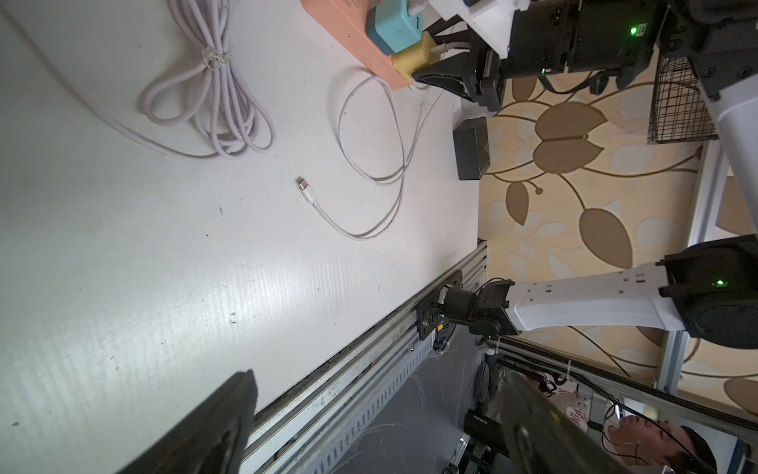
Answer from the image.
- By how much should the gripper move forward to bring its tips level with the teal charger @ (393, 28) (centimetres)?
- 25.7 cm.
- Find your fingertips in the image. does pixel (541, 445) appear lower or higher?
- Lower.
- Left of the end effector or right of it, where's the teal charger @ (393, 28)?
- Right.
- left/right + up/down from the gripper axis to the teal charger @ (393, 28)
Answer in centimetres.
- Right: 1.6 cm, then up: 14.1 cm.
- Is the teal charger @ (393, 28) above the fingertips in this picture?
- Yes.
